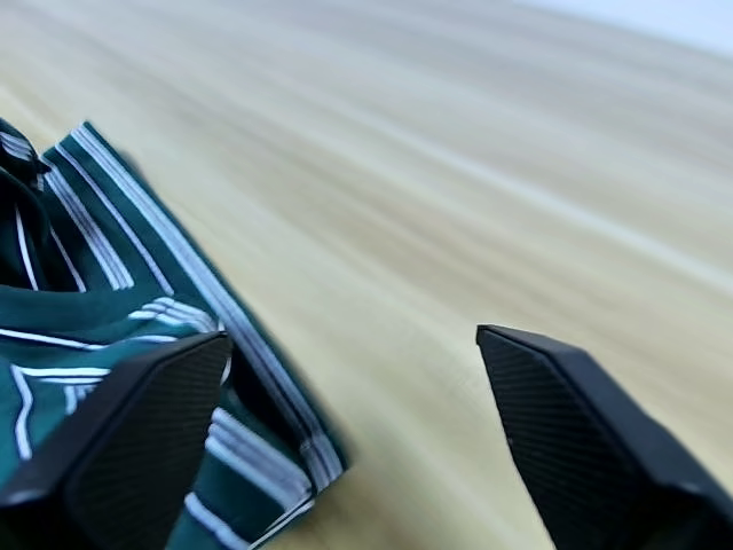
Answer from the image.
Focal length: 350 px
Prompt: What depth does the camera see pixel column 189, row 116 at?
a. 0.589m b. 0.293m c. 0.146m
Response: b

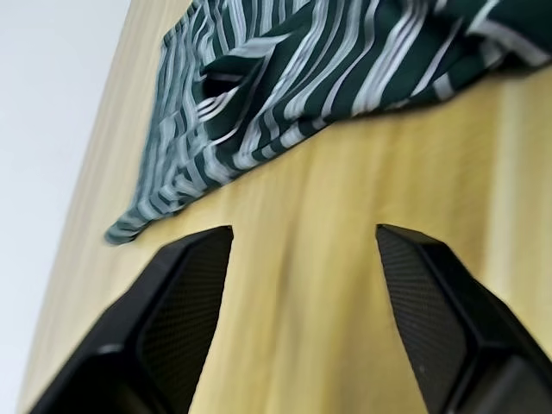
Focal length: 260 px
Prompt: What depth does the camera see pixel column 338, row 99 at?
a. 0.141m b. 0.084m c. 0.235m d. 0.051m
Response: a

